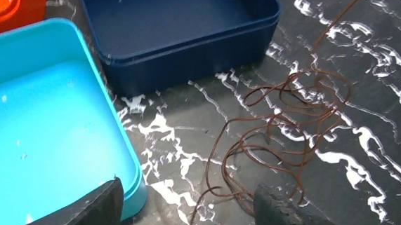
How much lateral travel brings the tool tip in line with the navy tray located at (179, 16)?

1.1 cm to the left, approximately.

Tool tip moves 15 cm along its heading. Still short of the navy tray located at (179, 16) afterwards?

yes

